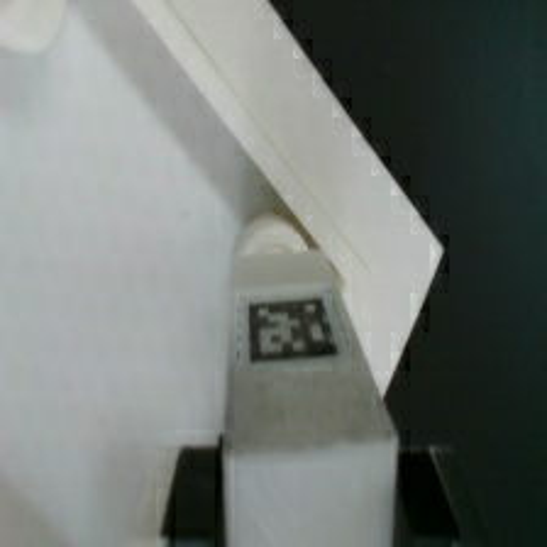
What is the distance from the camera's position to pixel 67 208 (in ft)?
0.505

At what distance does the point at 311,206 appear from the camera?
5.38 inches

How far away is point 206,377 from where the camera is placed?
0.545 ft

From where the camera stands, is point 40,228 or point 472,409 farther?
point 472,409

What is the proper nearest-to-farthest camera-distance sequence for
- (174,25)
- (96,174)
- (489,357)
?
(174,25) < (96,174) < (489,357)

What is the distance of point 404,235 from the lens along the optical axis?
141 mm

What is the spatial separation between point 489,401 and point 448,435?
0.022 m

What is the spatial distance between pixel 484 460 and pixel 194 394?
0.138 metres

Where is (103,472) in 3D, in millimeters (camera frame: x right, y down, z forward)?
(-75, 49, 166)

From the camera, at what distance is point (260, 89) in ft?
0.429

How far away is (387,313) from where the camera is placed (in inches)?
5.64

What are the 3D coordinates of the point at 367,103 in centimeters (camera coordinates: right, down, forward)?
(3.8, -3.9, 16.3)

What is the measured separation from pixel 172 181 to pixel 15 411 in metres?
0.085

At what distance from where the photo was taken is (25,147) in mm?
150

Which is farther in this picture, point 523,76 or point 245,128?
point 523,76

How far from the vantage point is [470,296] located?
0.176m

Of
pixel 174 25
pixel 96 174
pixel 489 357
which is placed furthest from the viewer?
pixel 489 357

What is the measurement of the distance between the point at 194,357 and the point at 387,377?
0.079m

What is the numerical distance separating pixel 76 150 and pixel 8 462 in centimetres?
8.0

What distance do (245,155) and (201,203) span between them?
0.021 meters

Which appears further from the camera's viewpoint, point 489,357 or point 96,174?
point 489,357

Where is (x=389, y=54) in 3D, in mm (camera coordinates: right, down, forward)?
(47, -50, 162)

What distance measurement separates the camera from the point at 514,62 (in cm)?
16.7
